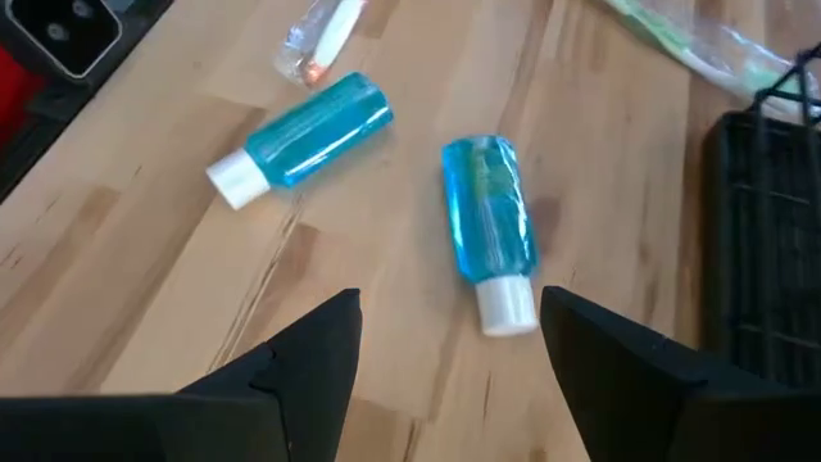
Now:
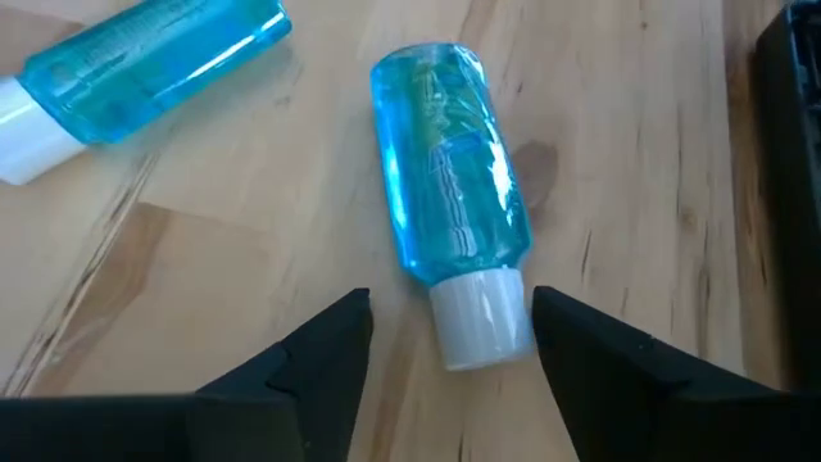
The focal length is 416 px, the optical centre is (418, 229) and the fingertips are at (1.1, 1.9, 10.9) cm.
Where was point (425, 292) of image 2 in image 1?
[472, 287]
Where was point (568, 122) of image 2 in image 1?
[569, 186]
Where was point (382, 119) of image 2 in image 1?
[449, 180]
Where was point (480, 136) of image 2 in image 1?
[510, 196]
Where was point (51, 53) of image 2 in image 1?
[261, 134]
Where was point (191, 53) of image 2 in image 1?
[332, 133]
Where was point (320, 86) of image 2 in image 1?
[408, 154]
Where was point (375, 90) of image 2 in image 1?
[444, 160]
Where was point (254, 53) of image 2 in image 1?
[369, 133]
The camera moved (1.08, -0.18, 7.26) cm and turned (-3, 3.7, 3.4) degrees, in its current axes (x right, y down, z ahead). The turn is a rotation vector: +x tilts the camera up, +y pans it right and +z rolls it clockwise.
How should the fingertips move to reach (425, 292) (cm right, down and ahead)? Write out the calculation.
Same point in image 1: (472, 287)
Lens distortion: small
With the camera's turn undone = (472, 287) rotated by (3, -3.7, -3.4) degrees = (447, 262)
Disparity in y = 262 − 292 = -30 px
Pixels from centre = 262 − 229 = 33 px
Depth = (focal length × move down − pixels from centre × move ahead) ÷ disparity = (416 × (-0.18) − 33 × 7.26) ÷ (-30) = (-74.88 − 239.58) ÷ (-30) = -314.46 ÷ (-30) = 10.5 cm
Right of the camera = (x − centre x) × depth ÷ focal length = (425 − 418) × 10.5 ÷ 416 = 0.2 cm
Down from the camera = (y − centre y) × depth ÷ focal length = (292 − 229) × 10.5 ÷ 416 = 1.6 cm
Offset = (right, down, depth) − fingertips = (0.2, 1.6, 10.5) − (1.1, 1.9, 10.9) = (-0.9, -0.3, -0.4) cm
Between the fingers? yes
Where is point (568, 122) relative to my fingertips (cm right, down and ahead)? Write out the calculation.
Same point in image 1: (569, 186)
Lens distortion: small
With the camera's turn undone = (569, 186) rotated by (3, -3.7, -3.4) degrees = (537, 157)
Disparity in y = 157 − 122 = 35 px
Pixels from centre = 157 − 229 = -72 px
Depth = (focal length × move down − pixels from centre × move ahead) ÷ disparity = (416 × (-0.18) − (-72) × 7.26) ÷ 35 = (-74.88 − (-522.72)) ÷ 35 = 447.84 ÷ 35 = 12.8 cm
Right of the camera = (x − centre x) × depth ÷ focal length = (568 − 418) × 12.8 ÷ 416 = 4.6 cm
Down from the camera = (y − centre y) × depth ÷ focal length = (122 − 229) × 12.8 ÷ 416 = -3.3 cm
Offset = (right, down, depth) − fingertips = (4.6, -3.3, 12.8) − (1.1, 1.9, 10.9) = (3.5, -5.2, 1.9) cm
Between the fingers? no
